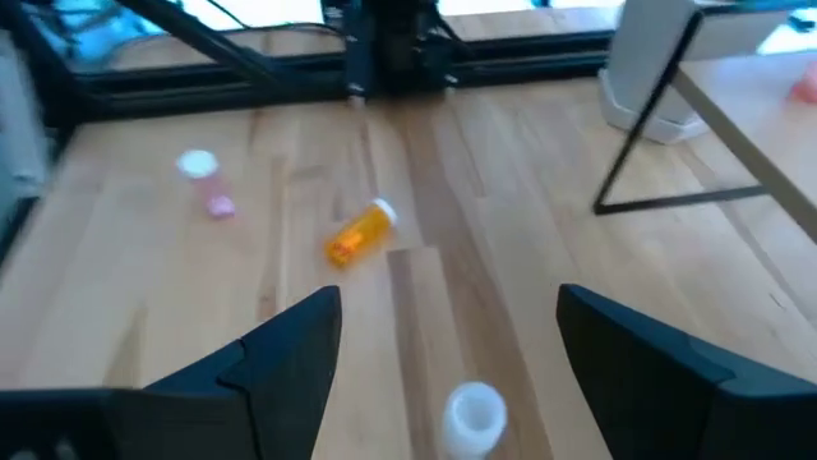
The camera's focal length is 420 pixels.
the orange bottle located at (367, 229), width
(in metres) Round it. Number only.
0.03

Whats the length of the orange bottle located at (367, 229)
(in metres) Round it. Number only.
0.07

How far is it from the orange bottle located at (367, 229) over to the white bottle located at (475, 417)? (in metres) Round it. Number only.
0.18

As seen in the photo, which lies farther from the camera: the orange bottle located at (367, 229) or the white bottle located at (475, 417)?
orange bottle

